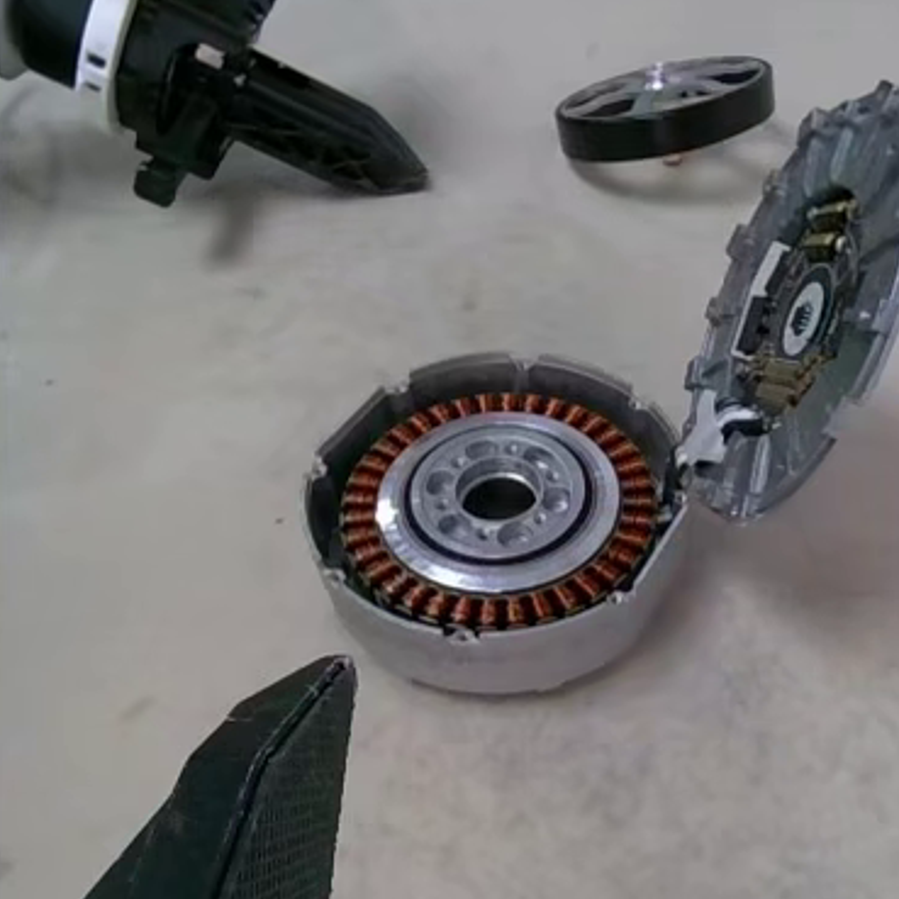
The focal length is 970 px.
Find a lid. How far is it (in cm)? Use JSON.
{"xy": [807, 305], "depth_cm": 19.8}
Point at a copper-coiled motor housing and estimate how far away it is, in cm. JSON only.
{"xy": [473, 598], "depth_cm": 21.3}
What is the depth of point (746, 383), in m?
0.219
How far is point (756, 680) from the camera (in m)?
0.222
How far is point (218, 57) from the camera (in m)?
0.334
